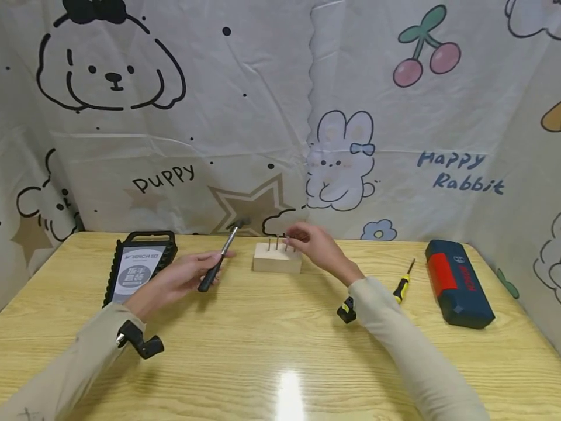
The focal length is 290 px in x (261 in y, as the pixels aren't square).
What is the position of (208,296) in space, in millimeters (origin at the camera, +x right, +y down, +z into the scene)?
(-140, 186, 562)

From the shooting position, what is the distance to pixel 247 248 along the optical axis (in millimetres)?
696

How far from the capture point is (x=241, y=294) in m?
0.579

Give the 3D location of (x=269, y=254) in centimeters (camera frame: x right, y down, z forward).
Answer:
(-2.3, 10.3, 60.5)

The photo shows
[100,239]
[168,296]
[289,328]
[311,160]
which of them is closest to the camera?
[168,296]

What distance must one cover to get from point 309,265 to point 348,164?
0.857 ft

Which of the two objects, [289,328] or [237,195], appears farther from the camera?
[237,195]

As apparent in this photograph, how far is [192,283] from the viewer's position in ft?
1.726

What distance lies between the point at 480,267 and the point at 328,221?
1.208ft

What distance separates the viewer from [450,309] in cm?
52.9

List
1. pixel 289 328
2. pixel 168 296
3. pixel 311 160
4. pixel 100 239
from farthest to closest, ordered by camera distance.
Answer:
pixel 100 239 > pixel 311 160 > pixel 289 328 > pixel 168 296

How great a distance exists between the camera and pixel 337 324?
1.745 ft

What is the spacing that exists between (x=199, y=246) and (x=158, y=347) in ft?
1.065

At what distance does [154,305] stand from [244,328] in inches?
6.45

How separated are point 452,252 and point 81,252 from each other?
2.704 ft

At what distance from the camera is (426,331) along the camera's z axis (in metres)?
0.528

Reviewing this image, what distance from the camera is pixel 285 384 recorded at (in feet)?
1.446

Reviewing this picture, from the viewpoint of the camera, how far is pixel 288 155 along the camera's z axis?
23.11 inches

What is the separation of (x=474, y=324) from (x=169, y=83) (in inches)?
28.60

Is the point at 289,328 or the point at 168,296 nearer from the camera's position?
the point at 168,296

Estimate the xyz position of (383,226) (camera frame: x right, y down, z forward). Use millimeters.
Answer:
(259, 44, 712)

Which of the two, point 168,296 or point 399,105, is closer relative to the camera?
point 168,296

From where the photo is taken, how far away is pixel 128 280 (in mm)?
557
